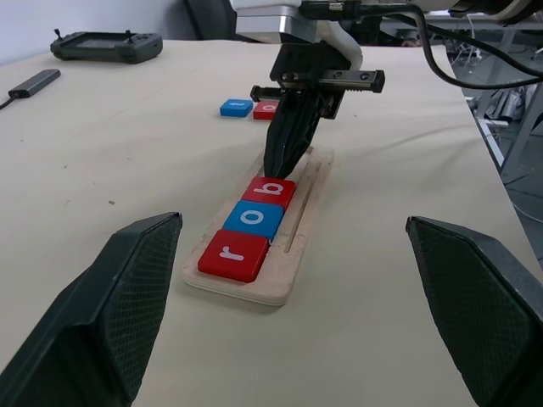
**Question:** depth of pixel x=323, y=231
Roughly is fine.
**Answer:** 229mm

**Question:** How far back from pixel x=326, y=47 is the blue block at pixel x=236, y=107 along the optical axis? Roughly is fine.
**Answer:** 151mm

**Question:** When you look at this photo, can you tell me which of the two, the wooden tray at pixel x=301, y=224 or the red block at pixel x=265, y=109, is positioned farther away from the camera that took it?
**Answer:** The red block

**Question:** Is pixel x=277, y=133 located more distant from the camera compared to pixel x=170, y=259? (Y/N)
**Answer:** Y

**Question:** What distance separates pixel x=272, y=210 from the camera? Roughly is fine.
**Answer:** 218mm

